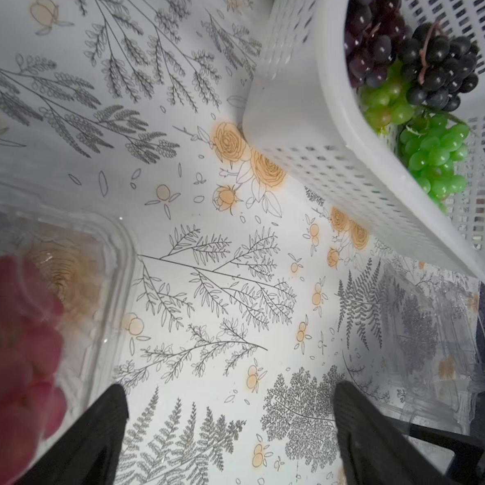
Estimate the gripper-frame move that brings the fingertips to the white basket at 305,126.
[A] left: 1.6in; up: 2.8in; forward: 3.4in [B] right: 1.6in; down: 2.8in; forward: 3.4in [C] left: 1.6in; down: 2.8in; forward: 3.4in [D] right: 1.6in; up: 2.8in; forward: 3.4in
[D]
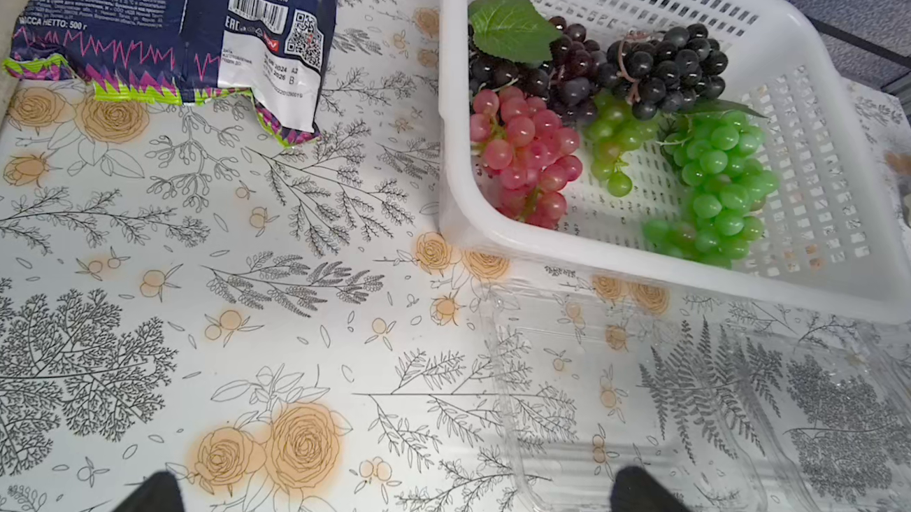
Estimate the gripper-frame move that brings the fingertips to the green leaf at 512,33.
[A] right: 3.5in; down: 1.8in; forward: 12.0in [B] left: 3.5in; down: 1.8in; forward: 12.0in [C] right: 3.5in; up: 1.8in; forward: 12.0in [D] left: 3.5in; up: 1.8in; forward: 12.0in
[C]
